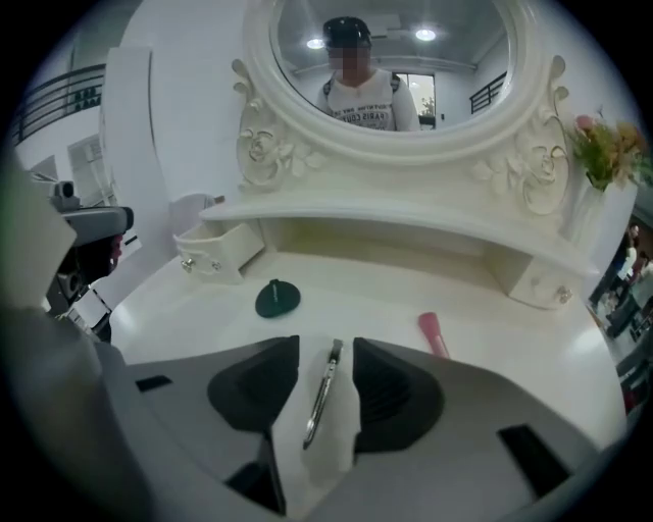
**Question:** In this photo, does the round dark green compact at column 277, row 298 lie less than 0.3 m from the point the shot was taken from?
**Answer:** Yes.

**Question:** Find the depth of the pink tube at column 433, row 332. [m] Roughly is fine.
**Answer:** Approx. 0.12 m.

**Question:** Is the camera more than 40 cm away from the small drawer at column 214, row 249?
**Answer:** No.

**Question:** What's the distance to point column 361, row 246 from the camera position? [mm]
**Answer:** Approx. 272 mm.

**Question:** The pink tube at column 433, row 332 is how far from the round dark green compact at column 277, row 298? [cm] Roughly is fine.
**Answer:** Approx. 17 cm.

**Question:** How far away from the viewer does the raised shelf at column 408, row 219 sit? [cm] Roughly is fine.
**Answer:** Approx. 15 cm.

